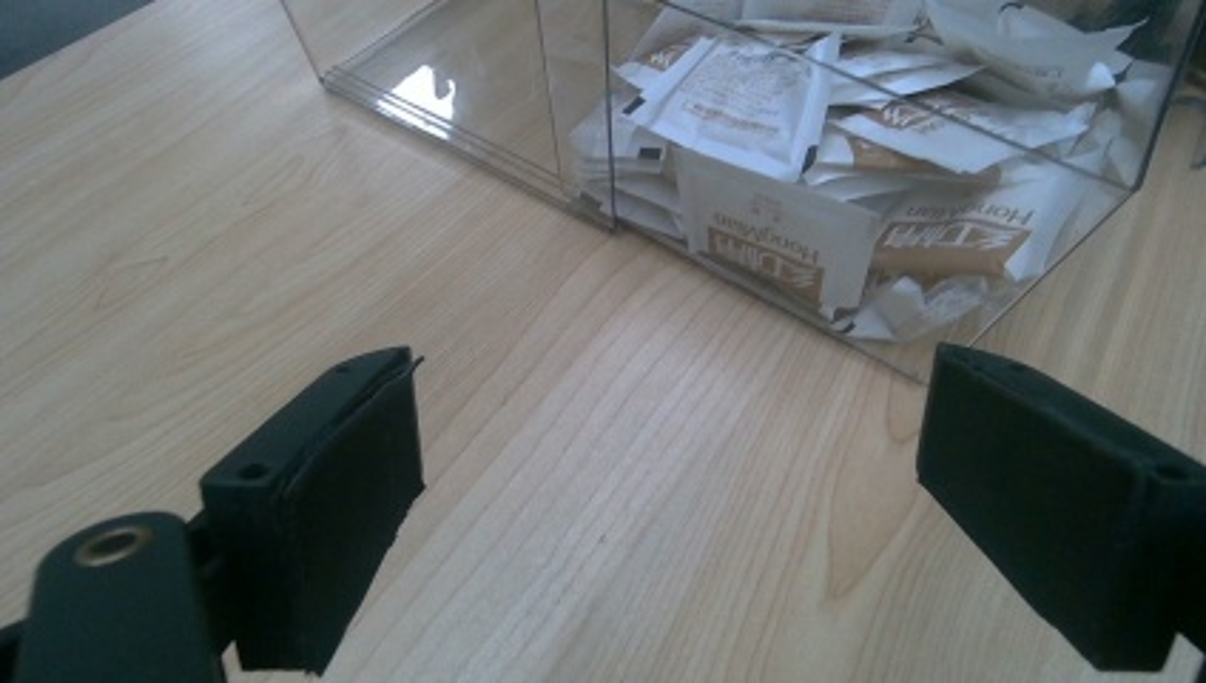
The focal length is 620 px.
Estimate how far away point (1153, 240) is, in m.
0.246
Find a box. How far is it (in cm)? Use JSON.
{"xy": [871, 152], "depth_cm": 18.9}
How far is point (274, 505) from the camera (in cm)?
6.2
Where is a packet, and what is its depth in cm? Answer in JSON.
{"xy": [780, 234], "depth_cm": 20.1}
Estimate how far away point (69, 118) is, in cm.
30.9
